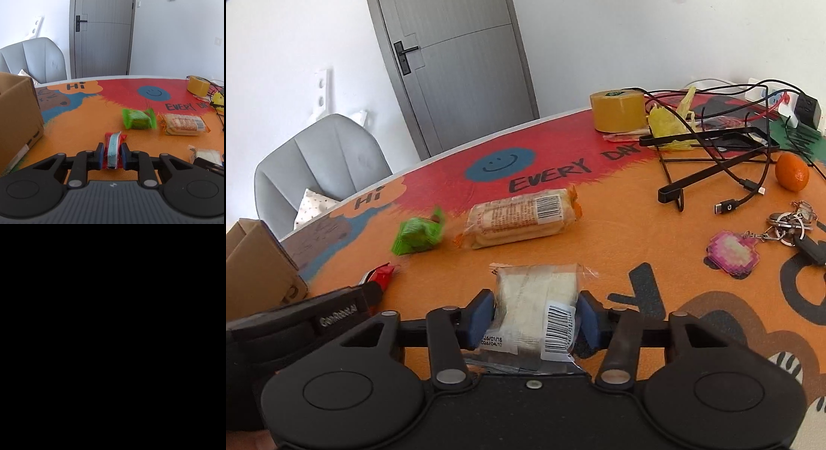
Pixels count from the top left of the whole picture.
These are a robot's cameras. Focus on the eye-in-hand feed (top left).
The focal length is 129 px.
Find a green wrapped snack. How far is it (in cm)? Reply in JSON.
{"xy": [138, 118], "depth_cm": 19.1}
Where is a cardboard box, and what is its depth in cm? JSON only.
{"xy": [6, 117], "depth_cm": 10.3}
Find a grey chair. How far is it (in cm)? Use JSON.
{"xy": [30, 58], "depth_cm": 59.0}
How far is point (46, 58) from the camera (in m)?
0.64
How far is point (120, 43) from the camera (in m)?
1.54
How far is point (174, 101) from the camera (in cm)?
29.5
